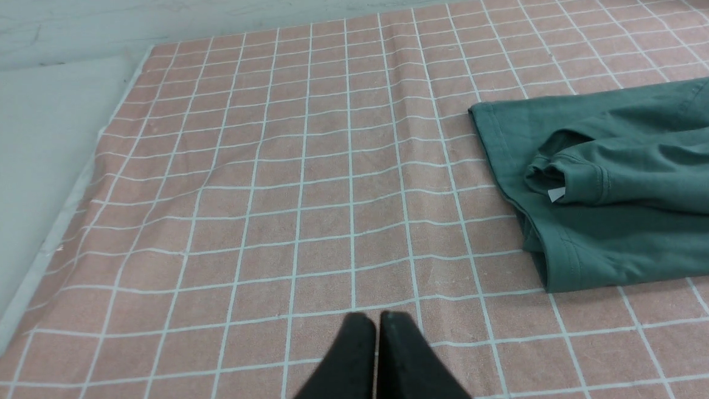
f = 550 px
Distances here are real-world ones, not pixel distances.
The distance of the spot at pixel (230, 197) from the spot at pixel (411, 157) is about 17.5 centimetres.
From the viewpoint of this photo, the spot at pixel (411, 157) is 52.3 centimetres away.
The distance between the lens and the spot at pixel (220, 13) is 80.2 centimetres.
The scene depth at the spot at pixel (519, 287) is 39.5 centimetres.
